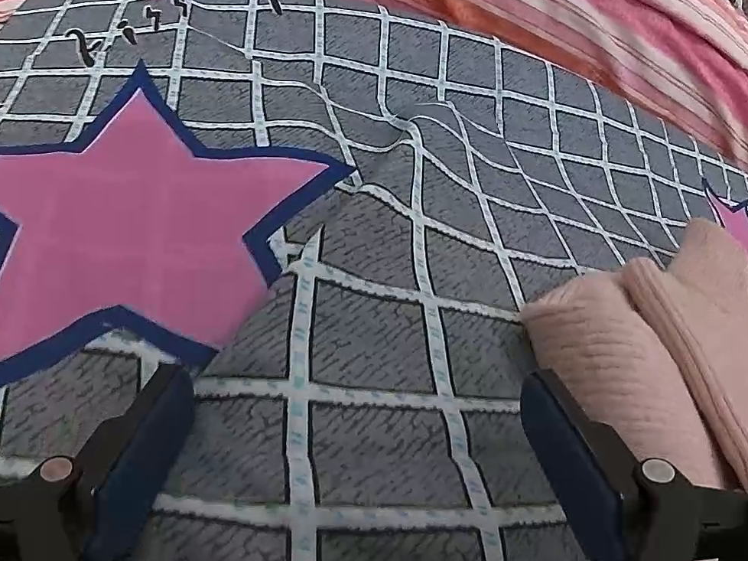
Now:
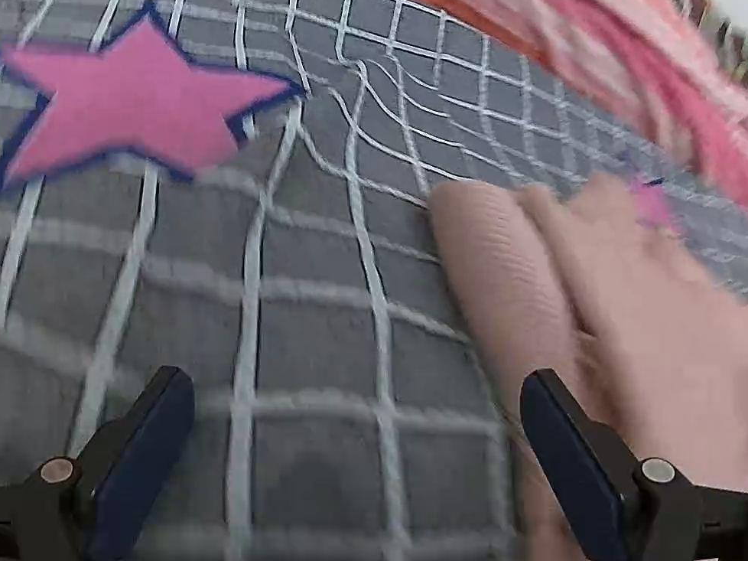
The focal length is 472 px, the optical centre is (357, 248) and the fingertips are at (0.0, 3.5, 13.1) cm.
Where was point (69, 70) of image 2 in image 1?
[42, 175]
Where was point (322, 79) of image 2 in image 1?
[368, 148]
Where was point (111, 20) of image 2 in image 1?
[95, 96]
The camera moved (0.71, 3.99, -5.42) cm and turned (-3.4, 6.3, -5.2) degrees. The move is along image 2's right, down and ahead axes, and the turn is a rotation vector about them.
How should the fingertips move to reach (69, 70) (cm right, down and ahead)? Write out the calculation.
In image 1: (42, 175)
Lens distortion: too large to triangulate
Estimated depth ≈ 18.8 cm
Right of the camera ≈ -14.2 cm
Down from the camera ≈ -8.8 cm
Offset = (right, down, depth) − fingertips = (-14.2, -8.8, 18.8) − (0.0, 3.5, 13.1) = (-14.2, -12.3, 5.7) cm
Between the fingers? no
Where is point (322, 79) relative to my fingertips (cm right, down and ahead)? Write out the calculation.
In image 1: (368, 148)
Lens distortion: too large to triangulate
Estimated depth ≈ 29.1 cm
Right of the camera ≈ -2.3 cm
Down from the camera ≈ -10.9 cm
Offset = (right, down, depth) − fingertips = (-2.3, -10.9, 29.1) − (0.0, 3.5, 13.1) = (-2.3, -14.4, 16.0) cm
Between the fingers? no
